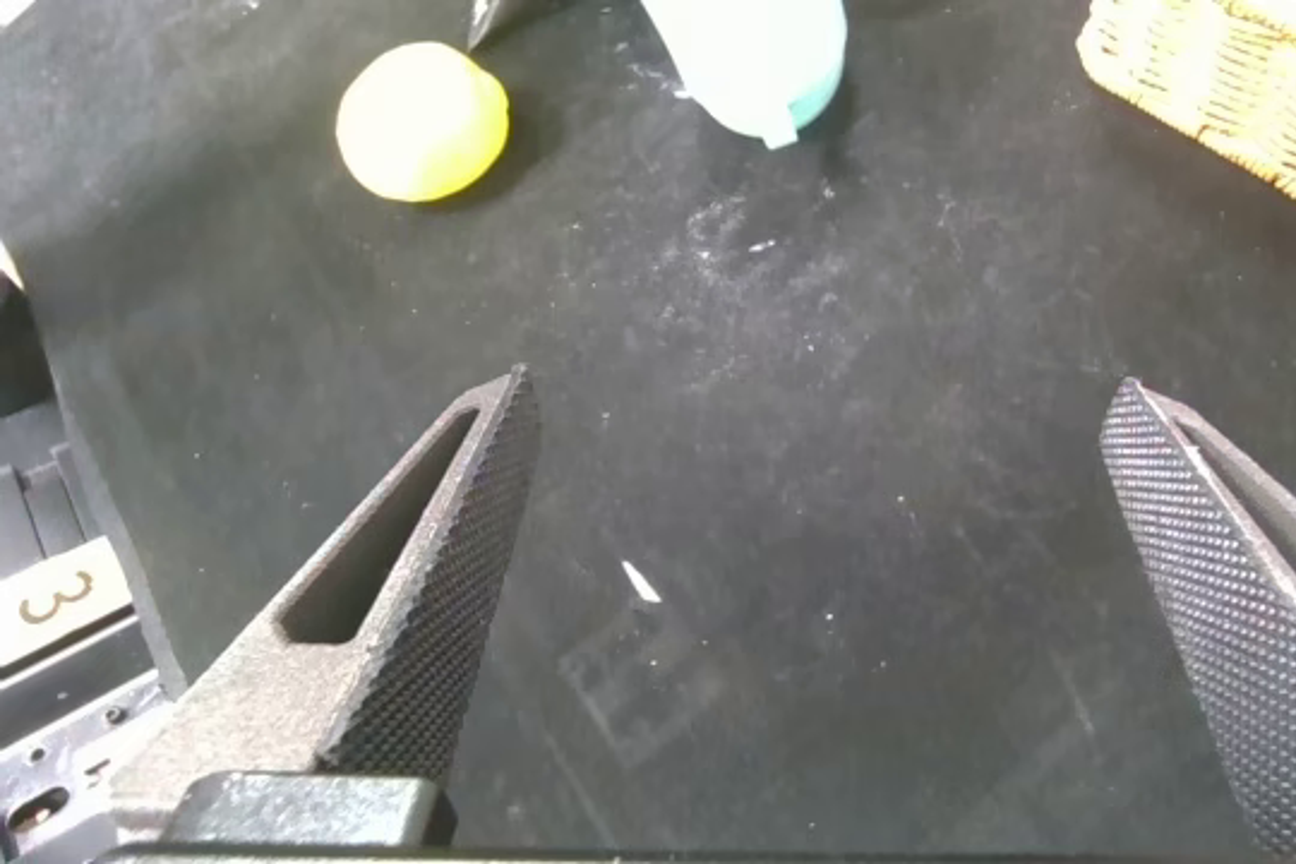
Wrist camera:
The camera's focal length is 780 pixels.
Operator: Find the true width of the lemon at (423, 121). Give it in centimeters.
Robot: 7.8 cm.
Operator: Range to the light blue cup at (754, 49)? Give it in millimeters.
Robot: 303 mm.
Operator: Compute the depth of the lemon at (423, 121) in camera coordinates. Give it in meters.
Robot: 0.362 m.
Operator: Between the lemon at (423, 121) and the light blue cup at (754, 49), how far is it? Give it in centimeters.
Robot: 16.7 cm.
